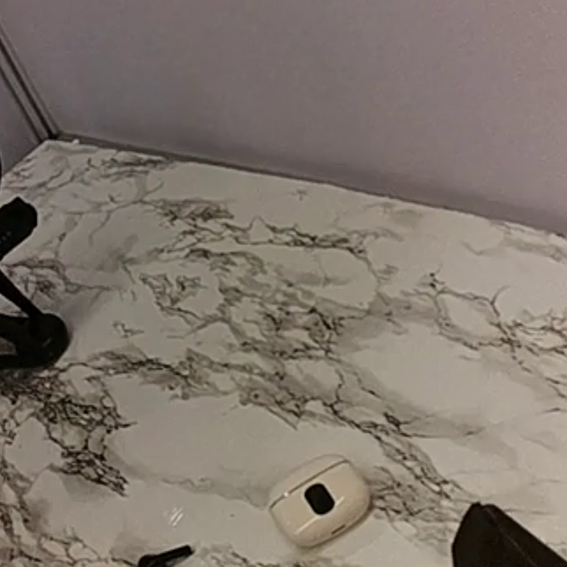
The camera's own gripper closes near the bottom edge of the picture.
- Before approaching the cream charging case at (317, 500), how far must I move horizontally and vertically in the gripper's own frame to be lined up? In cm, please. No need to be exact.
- Move 6 cm right and 17 cm down.
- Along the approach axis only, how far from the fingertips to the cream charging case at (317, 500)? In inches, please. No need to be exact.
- About 6 in along the axis.
